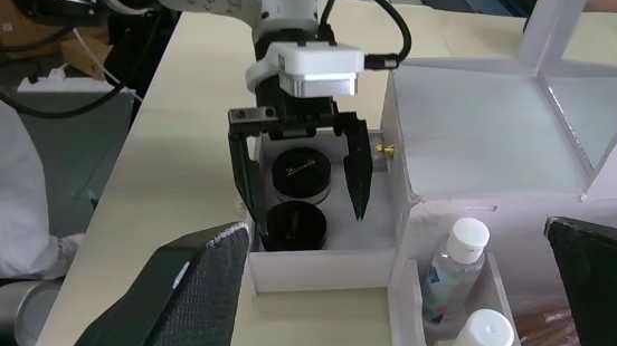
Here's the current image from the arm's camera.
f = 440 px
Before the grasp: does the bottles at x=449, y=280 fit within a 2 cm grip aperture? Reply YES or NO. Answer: NO
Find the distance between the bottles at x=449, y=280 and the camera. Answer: 28 cm or so.
